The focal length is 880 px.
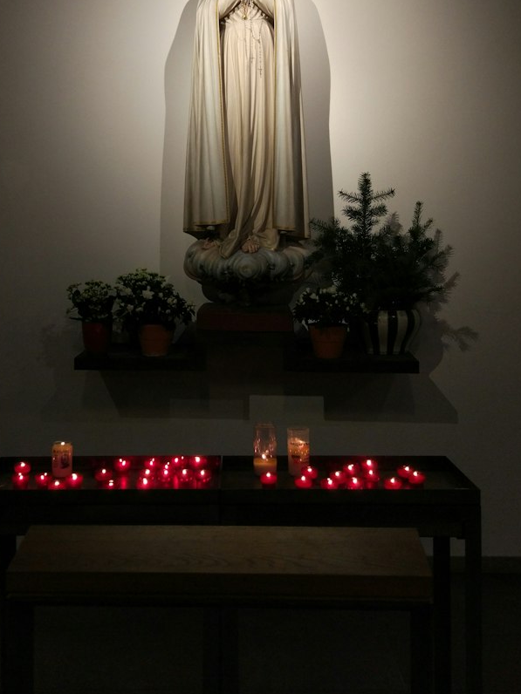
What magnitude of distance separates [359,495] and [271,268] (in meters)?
1.22

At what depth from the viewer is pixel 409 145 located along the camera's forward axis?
155 inches

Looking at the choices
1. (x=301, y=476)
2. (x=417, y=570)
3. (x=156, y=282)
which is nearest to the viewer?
(x=417, y=570)

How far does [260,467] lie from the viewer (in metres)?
2.89

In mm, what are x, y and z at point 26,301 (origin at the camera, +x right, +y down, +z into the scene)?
(-1065, -208, 3953)

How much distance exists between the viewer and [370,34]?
3.91m

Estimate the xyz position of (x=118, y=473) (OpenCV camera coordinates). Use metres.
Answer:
(-0.46, 0.41, 2.89)

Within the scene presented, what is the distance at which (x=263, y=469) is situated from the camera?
9.46 feet

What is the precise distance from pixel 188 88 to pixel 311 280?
3.41 feet

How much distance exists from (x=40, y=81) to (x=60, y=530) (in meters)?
2.54

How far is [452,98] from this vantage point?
12.9 feet

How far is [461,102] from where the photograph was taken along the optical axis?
392 cm

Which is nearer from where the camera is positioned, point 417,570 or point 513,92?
point 417,570

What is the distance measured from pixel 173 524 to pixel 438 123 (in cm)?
227

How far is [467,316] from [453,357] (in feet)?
0.63

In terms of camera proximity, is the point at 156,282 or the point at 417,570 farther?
the point at 156,282

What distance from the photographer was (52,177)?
391 centimetres

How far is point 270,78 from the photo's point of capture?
3558mm

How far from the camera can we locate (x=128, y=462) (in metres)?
2.98

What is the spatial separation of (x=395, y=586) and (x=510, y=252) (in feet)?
8.24

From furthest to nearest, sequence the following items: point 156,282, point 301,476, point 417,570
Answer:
1. point 156,282
2. point 301,476
3. point 417,570

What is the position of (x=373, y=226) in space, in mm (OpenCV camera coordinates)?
(502, -540, 3895)
